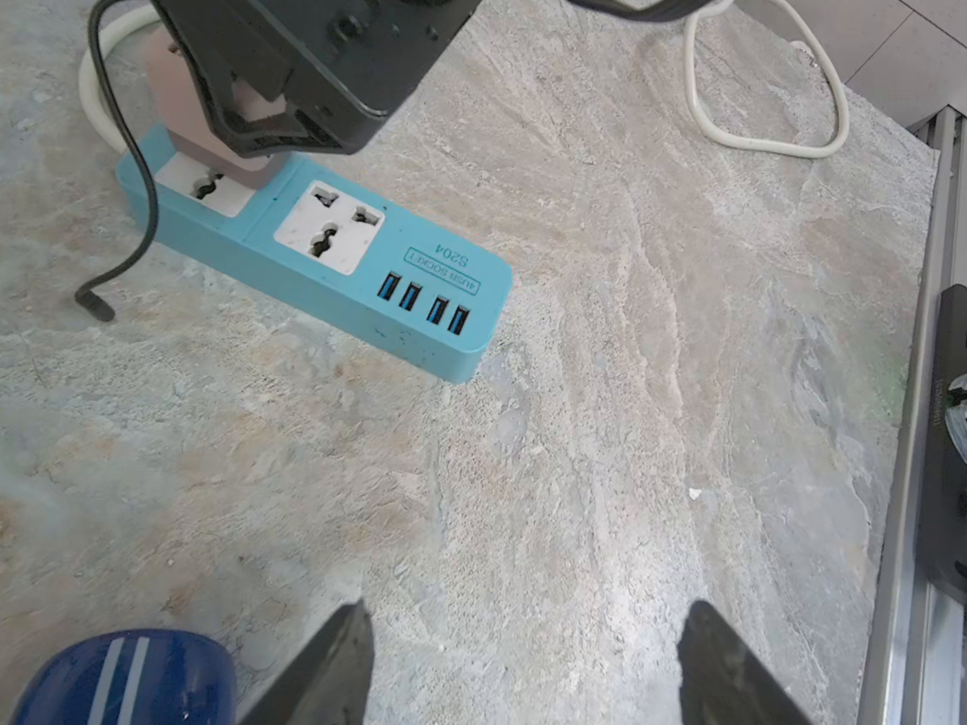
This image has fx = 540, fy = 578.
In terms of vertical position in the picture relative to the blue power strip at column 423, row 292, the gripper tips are further down.
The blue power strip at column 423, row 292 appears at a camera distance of 223 mm.
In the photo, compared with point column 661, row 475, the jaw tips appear lower.
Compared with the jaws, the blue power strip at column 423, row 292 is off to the left.
